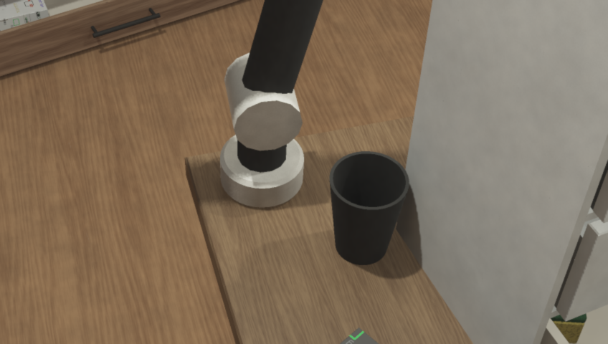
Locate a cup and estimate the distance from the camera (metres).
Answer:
[368, 189], 0.936 metres

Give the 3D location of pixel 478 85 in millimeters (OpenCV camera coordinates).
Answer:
(128, -63, 745)

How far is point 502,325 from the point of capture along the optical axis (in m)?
0.820

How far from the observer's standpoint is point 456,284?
2.882 feet

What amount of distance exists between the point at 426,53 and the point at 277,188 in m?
0.224

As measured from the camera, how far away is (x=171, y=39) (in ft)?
7.943

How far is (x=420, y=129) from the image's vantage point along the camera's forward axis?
2.806ft

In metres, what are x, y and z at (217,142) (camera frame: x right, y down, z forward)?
(-0.186, -0.064, 2.191)

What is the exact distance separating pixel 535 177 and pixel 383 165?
0.732 ft

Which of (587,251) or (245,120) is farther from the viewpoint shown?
(245,120)

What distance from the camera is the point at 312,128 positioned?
223.1 cm

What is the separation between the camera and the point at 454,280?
0.879 metres

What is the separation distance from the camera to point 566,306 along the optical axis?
74.4 centimetres

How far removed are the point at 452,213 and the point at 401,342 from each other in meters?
0.125

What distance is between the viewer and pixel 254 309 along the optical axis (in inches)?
35.30

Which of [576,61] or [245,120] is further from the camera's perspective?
[245,120]

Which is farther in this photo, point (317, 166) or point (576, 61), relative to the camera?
point (317, 166)

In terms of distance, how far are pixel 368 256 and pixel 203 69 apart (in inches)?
58.65
